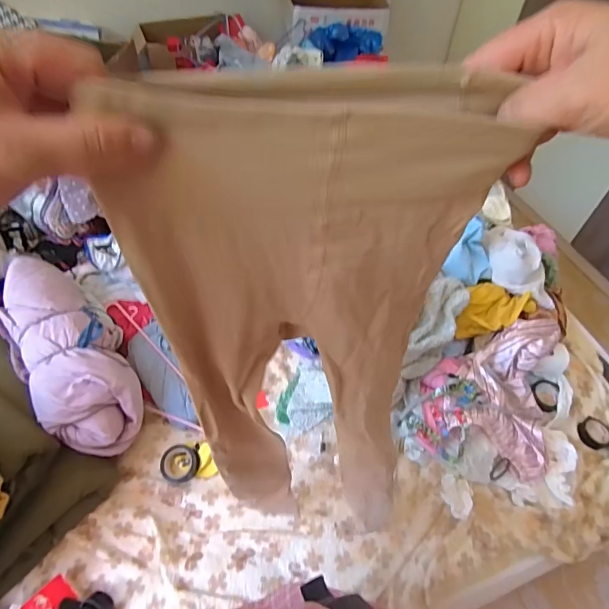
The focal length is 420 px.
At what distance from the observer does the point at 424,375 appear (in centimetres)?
88.5

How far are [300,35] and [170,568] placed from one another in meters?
1.60

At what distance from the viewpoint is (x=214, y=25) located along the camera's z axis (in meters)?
1.46

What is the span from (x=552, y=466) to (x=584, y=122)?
0.83 meters

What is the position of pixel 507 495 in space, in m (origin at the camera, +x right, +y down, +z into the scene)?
(0.389, 0.364, 0.811)

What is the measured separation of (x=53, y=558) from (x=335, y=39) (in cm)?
160.5

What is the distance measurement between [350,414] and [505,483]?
571mm

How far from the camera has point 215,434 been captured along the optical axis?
17.39 inches

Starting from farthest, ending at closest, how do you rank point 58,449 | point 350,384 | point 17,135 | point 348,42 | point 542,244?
point 348,42 > point 542,244 > point 58,449 > point 350,384 > point 17,135

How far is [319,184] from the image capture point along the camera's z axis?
0.24 m

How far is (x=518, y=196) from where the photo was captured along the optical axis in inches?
76.49

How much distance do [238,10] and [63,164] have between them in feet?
5.60

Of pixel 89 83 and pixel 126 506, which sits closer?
pixel 89 83

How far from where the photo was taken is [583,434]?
0.89 meters

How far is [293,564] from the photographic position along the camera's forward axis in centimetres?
74.3

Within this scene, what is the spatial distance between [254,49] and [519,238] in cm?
111.8

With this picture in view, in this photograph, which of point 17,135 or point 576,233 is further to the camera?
point 576,233

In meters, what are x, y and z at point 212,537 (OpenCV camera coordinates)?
(-0.165, 0.416, 0.758)

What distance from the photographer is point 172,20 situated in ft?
4.69

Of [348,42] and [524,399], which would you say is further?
[348,42]

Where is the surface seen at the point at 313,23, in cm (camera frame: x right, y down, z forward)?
(3.2, -97.1, 146.4)

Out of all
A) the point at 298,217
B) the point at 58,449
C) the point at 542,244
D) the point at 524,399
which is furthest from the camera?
the point at 542,244

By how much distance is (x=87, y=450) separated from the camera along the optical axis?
2.432 feet
